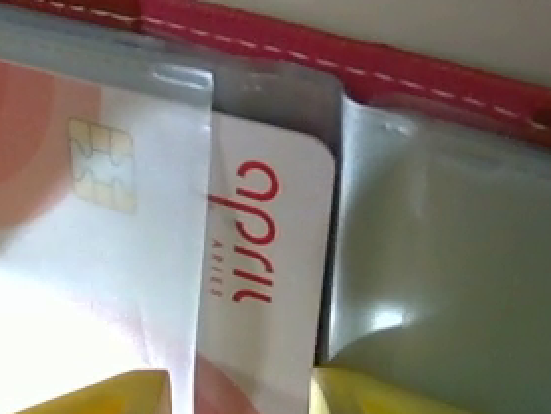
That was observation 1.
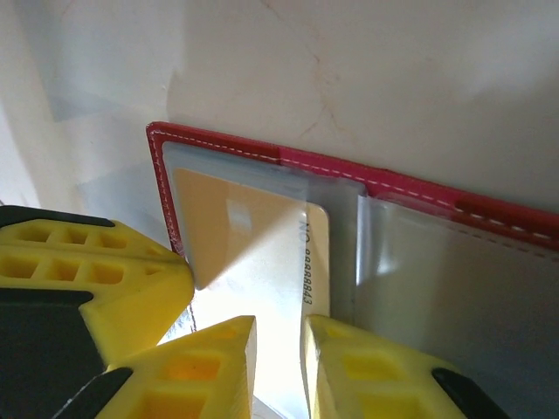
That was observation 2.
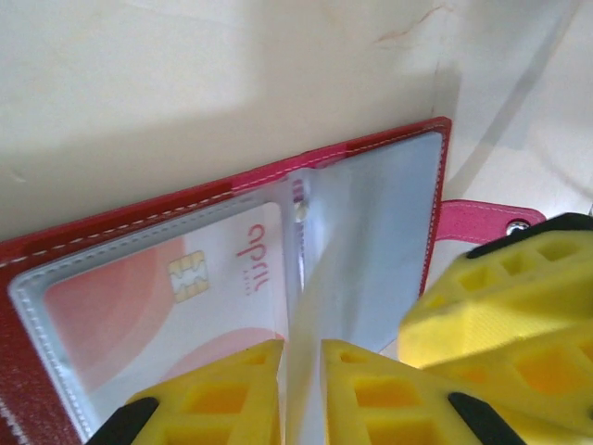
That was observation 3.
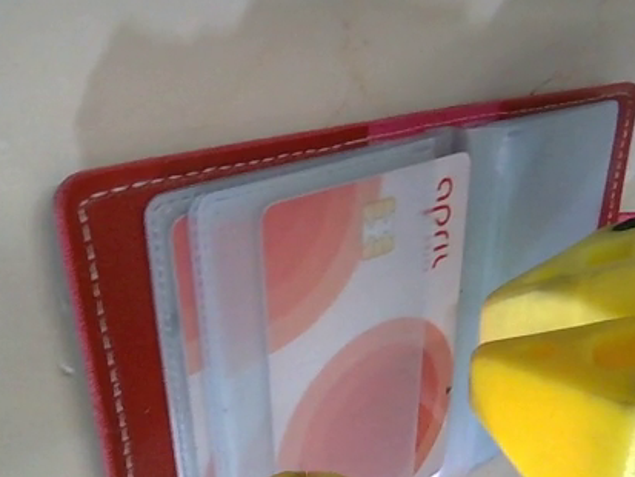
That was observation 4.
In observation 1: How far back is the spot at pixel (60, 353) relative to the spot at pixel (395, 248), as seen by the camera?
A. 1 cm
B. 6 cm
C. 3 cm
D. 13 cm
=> C.
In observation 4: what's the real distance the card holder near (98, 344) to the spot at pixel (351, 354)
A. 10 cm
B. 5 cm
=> B.
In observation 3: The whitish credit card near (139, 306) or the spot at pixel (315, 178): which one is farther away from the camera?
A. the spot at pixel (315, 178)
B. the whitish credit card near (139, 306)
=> A.
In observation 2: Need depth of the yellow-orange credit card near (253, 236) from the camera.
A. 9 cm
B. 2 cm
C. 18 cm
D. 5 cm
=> A.
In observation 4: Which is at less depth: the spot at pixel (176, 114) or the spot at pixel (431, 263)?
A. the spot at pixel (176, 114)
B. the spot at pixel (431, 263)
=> A.
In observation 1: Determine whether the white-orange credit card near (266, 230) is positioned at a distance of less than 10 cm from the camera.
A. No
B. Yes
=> B.
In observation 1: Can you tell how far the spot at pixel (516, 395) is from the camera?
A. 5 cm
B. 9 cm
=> B.
